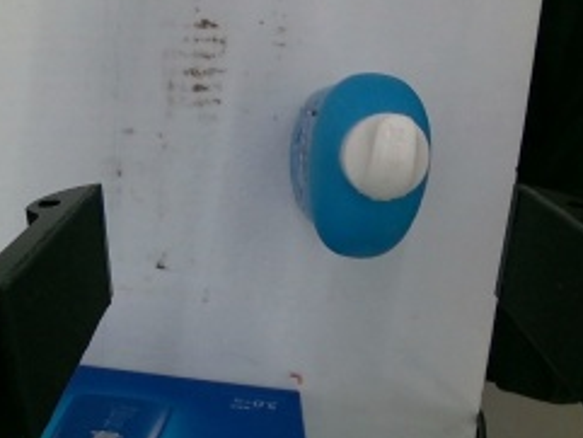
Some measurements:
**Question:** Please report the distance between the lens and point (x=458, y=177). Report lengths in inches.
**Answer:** Around 15.5 in.

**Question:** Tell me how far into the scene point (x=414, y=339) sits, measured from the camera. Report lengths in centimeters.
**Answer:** Close to 41.1 cm.

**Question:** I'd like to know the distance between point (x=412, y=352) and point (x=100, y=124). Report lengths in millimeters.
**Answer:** Roughly 292 mm in a straight line.

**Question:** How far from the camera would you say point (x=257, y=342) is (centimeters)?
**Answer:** It's roughly 40.4 cm from the lens.

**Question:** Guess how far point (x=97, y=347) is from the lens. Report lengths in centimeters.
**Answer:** Somewhere near 39.8 cm.

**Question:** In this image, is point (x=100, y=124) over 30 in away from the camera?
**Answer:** No

